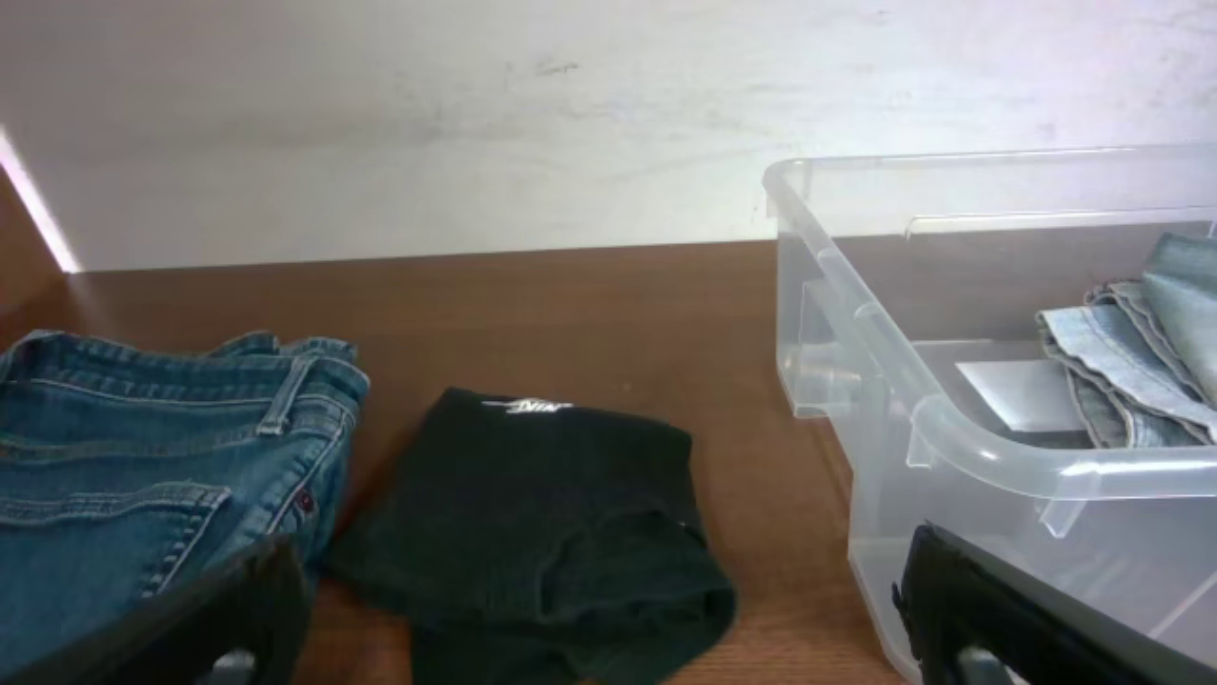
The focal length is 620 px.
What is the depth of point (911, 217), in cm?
38.7
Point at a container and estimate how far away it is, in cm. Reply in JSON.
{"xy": [985, 234], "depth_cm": 40.1}
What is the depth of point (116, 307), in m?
0.574
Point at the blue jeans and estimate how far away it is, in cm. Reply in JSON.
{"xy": [175, 453], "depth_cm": 32.7}
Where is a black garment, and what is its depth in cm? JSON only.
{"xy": [529, 541], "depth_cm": 27.1}
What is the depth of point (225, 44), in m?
0.540
